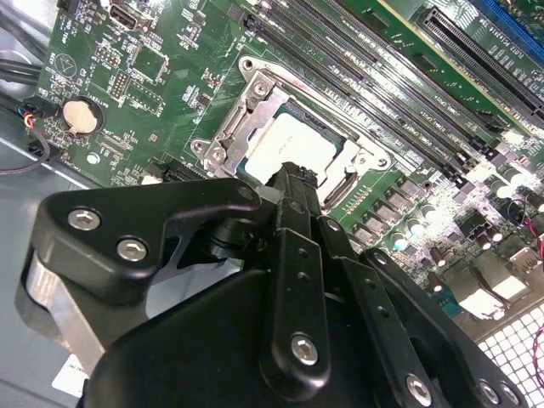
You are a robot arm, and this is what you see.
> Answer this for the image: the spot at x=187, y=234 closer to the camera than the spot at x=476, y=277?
yep
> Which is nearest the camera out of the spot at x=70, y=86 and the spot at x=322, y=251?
spot at x=322, y=251
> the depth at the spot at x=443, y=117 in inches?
7.1
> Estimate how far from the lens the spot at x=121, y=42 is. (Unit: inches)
7.0
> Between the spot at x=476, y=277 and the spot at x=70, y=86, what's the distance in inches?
10.7
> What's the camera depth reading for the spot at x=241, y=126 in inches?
7.4
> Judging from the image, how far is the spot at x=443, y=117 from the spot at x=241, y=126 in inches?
4.3
